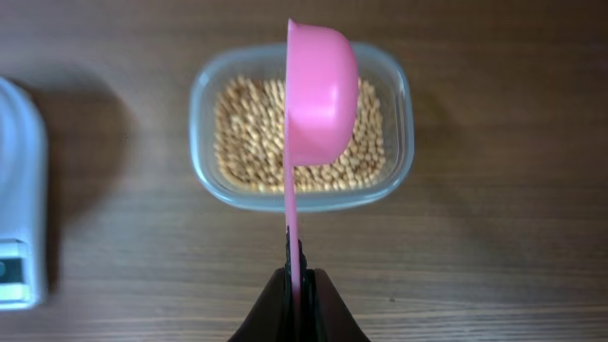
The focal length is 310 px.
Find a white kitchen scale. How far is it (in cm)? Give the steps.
Location: (24, 171)
Opposite edges: (23, 90), (23, 308)
Apparent size = 308 − 90 = 218 px
True size ≈ 19.7 cm
Distance = focal length × true size ÷ apparent size = 310 × 19.7 ÷ 218 = 28.0 cm
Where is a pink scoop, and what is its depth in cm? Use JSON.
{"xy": [321, 86], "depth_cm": 11.3}
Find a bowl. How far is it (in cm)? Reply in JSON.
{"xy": [256, 62], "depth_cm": 23.2}
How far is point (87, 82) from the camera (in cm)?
30.1
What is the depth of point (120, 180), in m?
0.292
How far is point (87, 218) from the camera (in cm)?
28.9
